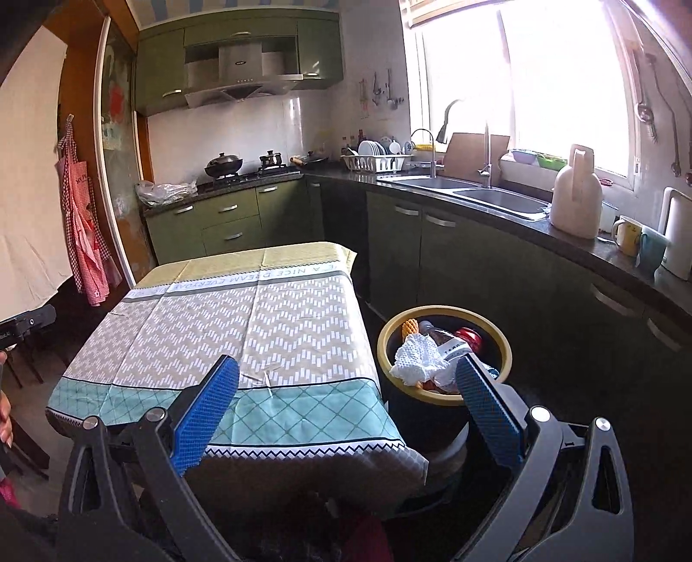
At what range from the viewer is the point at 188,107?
5.351 feet

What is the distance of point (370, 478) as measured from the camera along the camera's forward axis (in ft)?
0.735

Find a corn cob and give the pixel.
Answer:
[409,327]

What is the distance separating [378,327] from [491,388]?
1.346 metres

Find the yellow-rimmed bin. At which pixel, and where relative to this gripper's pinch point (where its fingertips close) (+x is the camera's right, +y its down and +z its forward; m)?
(446, 400), offset (0.135, 0.117, 0.185)

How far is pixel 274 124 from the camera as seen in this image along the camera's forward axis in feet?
6.755

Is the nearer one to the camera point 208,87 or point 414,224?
point 414,224

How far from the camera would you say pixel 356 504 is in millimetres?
236

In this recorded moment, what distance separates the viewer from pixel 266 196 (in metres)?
1.849

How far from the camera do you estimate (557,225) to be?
0.528m

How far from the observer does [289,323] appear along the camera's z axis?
0.417 m

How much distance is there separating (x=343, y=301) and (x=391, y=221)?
0.746 meters

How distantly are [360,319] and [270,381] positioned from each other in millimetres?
182

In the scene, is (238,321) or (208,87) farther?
(208,87)

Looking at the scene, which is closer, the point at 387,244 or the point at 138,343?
the point at 138,343

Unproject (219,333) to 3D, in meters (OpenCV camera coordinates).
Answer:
(-0.205, 0.078, 0.398)

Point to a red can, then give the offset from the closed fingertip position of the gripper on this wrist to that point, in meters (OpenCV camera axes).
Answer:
[469,335], offset (0.223, 0.053, 0.304)

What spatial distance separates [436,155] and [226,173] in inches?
60.12

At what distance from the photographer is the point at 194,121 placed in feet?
5.639

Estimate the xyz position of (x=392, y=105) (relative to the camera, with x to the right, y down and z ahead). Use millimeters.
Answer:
(342, -1266, 1551)
